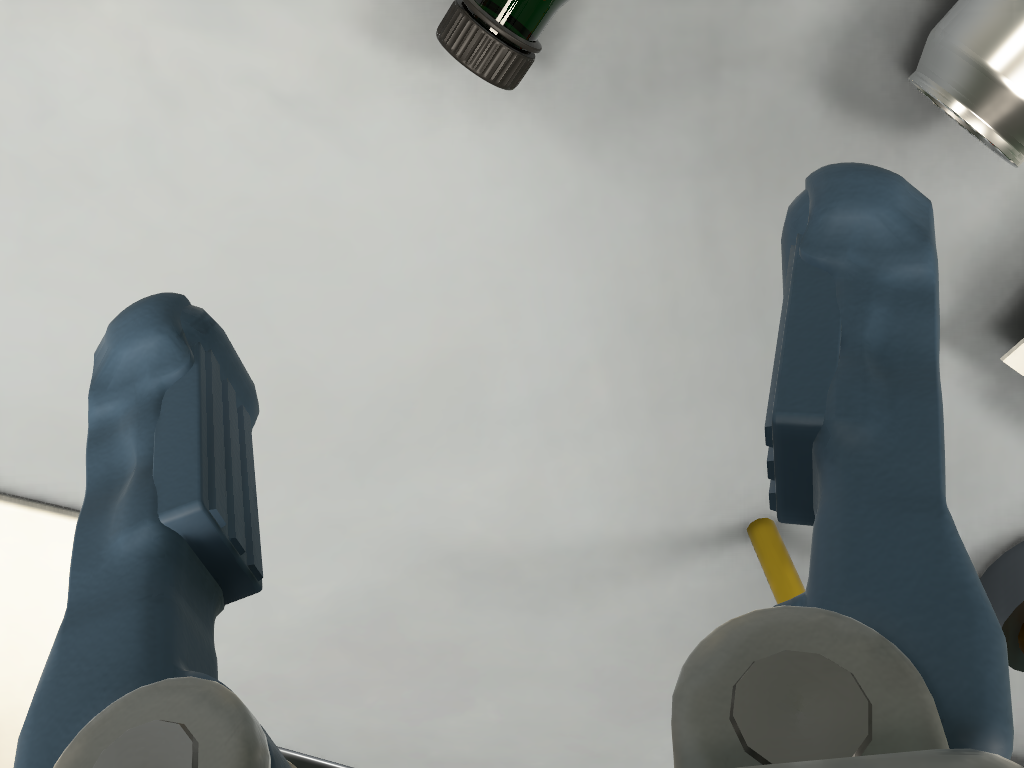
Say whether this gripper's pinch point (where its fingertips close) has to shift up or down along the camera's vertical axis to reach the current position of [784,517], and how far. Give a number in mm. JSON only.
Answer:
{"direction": "down", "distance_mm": 26}

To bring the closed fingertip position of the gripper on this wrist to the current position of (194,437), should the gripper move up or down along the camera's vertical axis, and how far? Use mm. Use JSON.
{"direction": "down", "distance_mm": 18}

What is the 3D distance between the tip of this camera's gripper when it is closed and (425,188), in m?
0.253

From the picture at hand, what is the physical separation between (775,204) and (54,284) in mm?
300

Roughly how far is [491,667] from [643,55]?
0.366 metres

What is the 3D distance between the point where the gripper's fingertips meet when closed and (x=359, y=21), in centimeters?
23.9

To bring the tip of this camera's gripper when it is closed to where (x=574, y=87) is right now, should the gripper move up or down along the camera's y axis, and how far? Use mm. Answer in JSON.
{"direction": "up", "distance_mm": 101}

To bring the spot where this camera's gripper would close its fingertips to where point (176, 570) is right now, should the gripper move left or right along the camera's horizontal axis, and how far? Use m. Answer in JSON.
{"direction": "left", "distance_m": 0.032}

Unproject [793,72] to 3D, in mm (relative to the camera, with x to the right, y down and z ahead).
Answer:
(108, -120, 350)

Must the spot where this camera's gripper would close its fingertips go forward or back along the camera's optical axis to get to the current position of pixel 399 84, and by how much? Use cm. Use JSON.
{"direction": "forward", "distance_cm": 21.6}

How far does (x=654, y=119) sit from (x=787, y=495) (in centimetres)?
29.0

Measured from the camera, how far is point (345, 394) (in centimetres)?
42.0

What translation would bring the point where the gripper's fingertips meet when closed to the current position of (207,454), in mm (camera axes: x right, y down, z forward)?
(-32, 20, -20)

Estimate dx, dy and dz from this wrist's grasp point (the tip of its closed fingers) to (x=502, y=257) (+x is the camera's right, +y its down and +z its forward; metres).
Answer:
(-0.002, -0.042, 0.263)

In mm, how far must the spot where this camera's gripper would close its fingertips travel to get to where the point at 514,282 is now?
273

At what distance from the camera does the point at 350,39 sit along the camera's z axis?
0.327 m

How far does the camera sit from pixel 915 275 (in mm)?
95

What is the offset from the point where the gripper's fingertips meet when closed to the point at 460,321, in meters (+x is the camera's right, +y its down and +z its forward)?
(-0.021, -0.016, 0.280)

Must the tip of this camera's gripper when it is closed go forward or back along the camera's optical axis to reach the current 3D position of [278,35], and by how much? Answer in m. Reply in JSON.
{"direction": "forward", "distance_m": 0.202}

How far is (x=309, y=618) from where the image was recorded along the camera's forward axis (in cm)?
50.8
